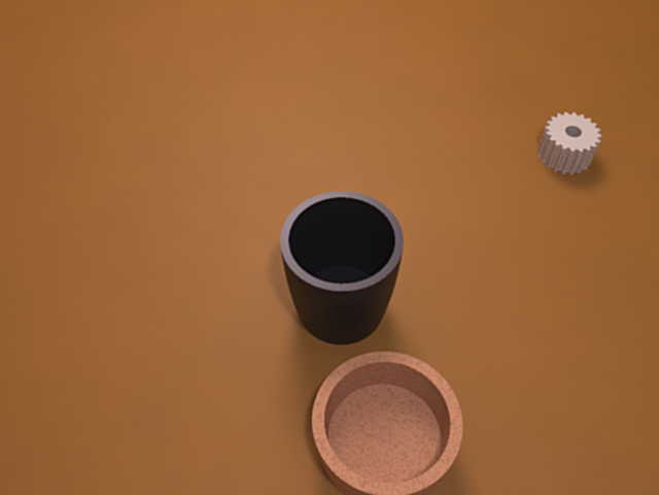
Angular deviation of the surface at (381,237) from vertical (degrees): 3
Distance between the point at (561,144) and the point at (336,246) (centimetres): 13.7
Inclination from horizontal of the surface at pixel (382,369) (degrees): 86
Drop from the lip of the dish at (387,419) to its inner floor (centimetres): 1.9
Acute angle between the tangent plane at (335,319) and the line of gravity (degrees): 5
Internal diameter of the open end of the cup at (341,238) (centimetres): 4.4
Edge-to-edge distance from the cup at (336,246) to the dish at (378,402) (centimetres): 1.5
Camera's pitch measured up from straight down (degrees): 35
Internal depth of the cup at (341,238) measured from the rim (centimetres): 4.8
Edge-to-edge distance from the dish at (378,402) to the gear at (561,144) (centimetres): 15.1
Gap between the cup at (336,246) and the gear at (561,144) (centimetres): 12.0
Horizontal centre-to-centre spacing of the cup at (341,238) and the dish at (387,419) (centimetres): 6.8
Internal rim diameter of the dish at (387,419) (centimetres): 5.0
